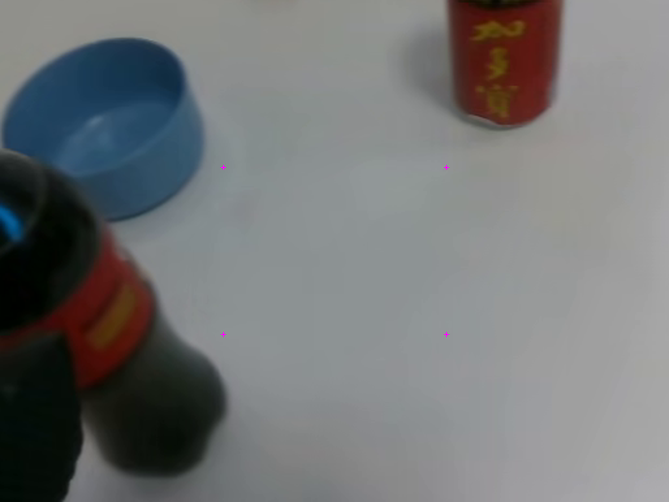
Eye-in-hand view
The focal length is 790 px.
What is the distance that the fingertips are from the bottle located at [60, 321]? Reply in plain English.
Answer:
The gap between the jaw tips and the bottle located at [60, 321] is about 17.8 cm.
